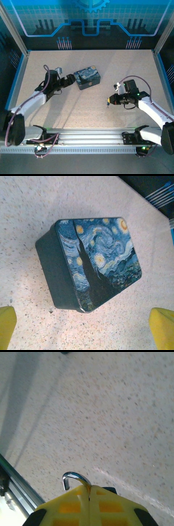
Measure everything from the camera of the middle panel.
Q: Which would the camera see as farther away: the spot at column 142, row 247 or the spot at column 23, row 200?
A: The spot at column 142, row 247
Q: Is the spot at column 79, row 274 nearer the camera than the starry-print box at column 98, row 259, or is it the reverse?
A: The spot at column 79, row 274
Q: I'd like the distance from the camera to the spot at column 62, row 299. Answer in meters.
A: 0.205 m
